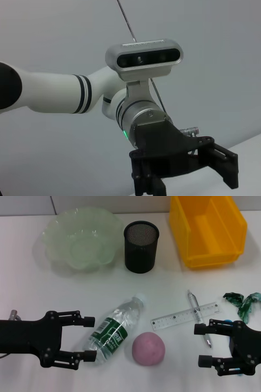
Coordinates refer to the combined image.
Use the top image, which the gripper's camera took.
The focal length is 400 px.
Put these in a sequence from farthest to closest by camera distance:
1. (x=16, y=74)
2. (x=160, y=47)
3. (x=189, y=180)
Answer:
(x=189, y=180)
(x=16, y=74)
(x=160, y=47)

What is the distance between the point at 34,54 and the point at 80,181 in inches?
12.25

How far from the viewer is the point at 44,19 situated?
2.974 feet

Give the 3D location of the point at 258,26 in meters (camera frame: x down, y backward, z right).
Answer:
(-0.168, -0.917, 0.299)

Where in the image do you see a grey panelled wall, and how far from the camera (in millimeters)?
[222, 16], 914 millimeters

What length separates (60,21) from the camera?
90.8cm

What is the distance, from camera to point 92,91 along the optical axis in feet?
1.961

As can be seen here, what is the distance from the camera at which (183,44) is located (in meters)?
0.920

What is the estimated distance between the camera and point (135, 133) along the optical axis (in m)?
0.487

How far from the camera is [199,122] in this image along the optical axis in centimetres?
93.6

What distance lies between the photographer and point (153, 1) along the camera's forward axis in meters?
0.910

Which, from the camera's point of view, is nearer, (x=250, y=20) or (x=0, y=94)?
(x=0, y=94)

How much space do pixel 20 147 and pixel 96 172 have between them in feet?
0.592

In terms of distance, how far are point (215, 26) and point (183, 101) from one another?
0.190 m

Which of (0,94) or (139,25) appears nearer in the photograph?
(0,94)

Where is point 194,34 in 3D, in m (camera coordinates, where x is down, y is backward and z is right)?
(-0.149, -0.918, 0.148)

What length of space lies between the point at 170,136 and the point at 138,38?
0.490 m

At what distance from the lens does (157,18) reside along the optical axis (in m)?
0.914
